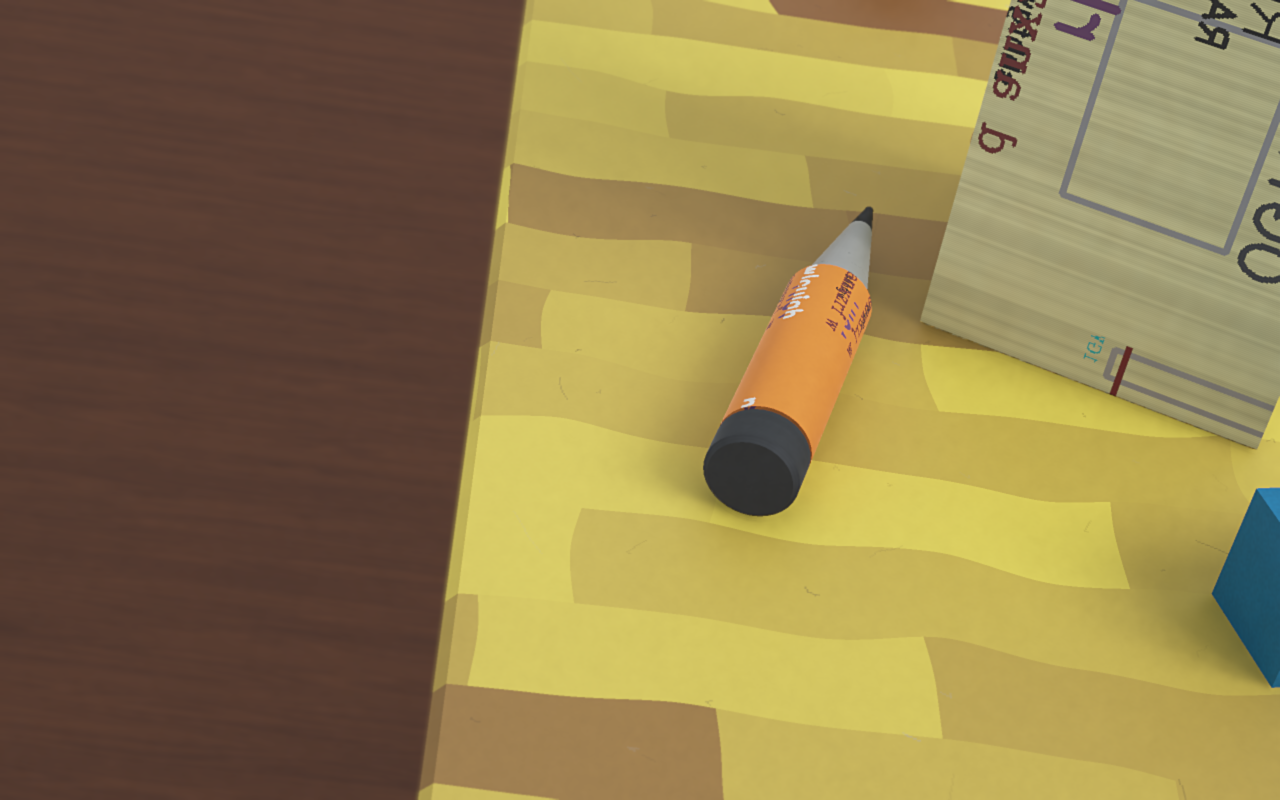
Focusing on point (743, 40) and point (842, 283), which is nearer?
point (842, 283)

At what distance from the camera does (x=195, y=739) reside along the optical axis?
149.1 cm

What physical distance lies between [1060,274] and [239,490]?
1.35 m

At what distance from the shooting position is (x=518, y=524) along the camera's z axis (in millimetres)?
367

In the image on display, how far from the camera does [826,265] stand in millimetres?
415

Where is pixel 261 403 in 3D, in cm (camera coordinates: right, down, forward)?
(-32.0, 0.3, 179.7)

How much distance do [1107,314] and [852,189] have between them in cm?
7.9

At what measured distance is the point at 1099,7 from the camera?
385 mm

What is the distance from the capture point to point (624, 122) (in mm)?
482

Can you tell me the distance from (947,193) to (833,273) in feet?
0.25

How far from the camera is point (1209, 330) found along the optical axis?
16.07 inches

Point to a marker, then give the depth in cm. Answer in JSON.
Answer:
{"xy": [793, 379], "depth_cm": 38.3}

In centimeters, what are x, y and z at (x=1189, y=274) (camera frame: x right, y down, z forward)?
(10.4, -2.4, 40.4)

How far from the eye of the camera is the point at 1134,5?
38.2 cm

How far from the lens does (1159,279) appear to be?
16.03 inches

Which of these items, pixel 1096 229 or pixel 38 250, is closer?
pixel 1096 229

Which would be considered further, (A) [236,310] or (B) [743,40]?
(A) [236,310]

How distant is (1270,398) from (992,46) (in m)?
0.16
